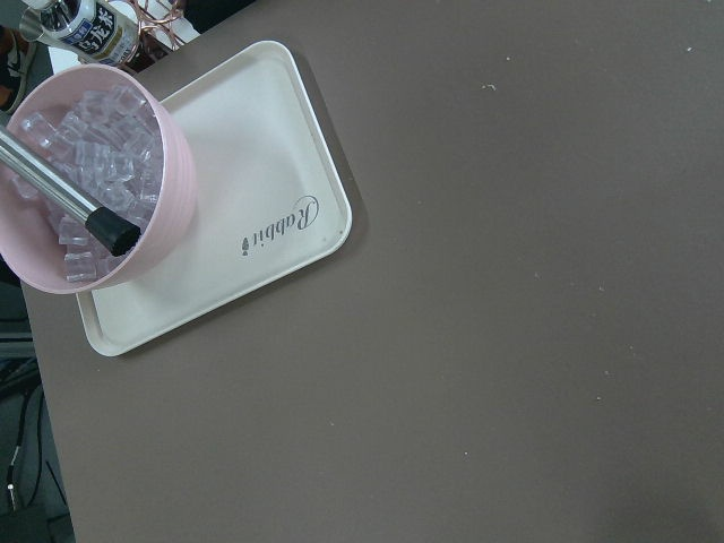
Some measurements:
Q1. Is the surface at (197, 468) more than 34 in from where the picture was taken? (Y/N)
A1. N

Q2. The surface at (113, 261) or the surface at (656, 62): which one is nearer the camera?
A2. Closer: the surface at (656, 62)

Q3. 10 in — is the surface at (637, 169) closer than that to the camera? (Y/N)
A3. N

Q4. Which is the more distant of the surface at (214, 115) and the surface at (664, 434)?
A4. It's the surface at (214, 115).

Q5. Checking: how far is the surface at (652, 368) from my camera right now, in inches?
A5. Roughly 14.9 in from the viewpoint.

